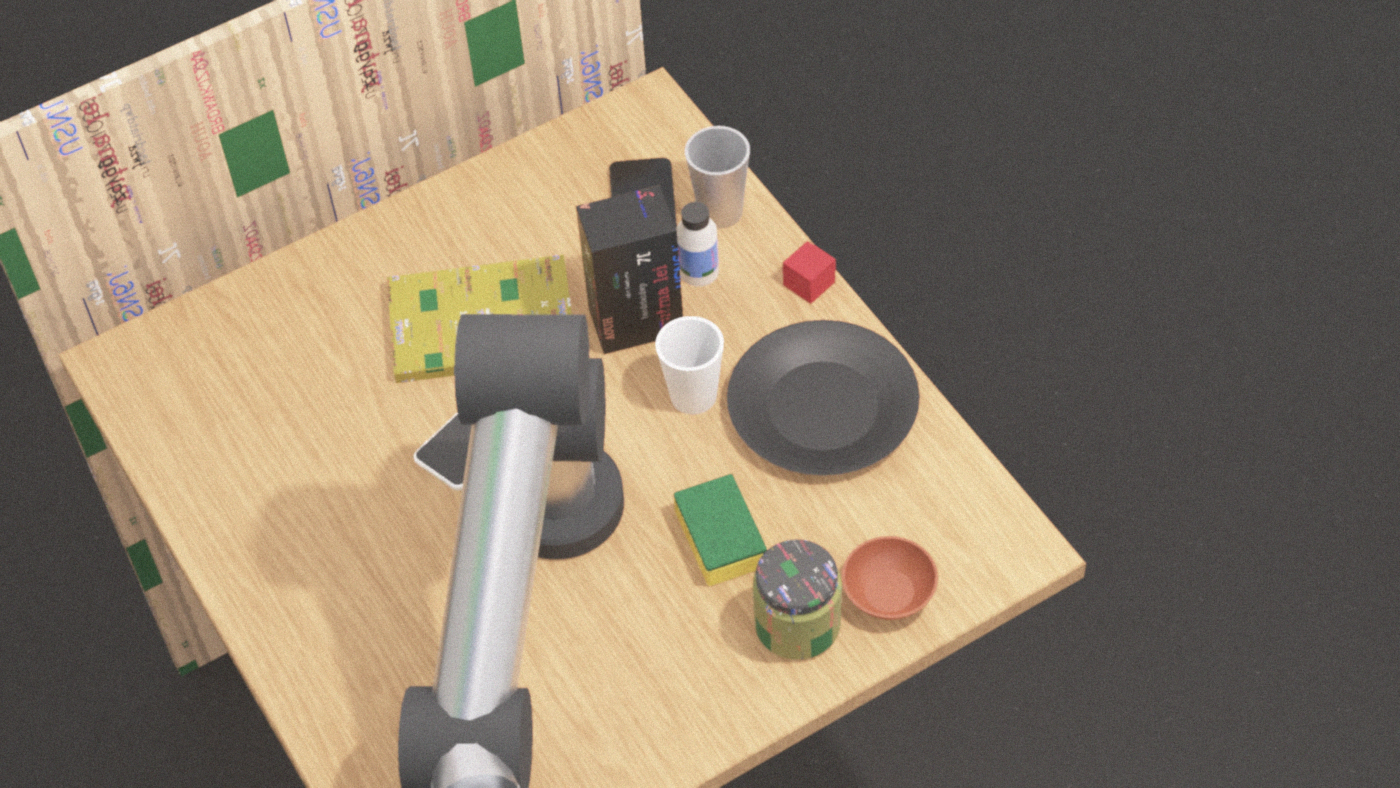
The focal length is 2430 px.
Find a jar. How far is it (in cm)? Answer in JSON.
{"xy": [797, 599], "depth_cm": 230.2}
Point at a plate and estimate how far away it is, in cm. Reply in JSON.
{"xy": [823, 397], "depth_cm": 255.6}
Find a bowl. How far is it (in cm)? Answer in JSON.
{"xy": [889, 577], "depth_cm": 242.2}
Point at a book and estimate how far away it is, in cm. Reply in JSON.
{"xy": [457, 292], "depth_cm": 264.4}
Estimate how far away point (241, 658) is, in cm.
240.3
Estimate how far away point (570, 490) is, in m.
2.408
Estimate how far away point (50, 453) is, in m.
3.541
